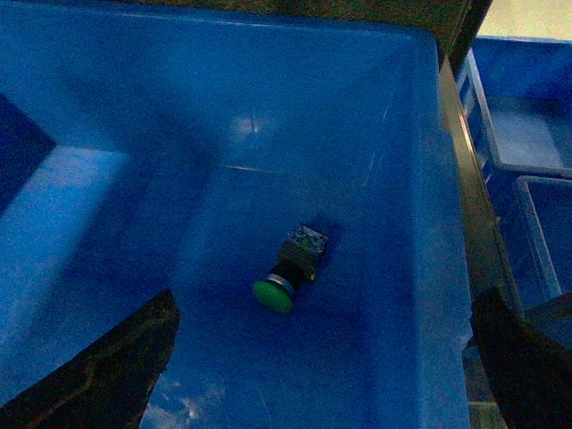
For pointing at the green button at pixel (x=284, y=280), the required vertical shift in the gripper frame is down.
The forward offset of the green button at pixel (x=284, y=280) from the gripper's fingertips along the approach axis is 15 centimeters.
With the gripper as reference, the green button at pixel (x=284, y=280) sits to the left.
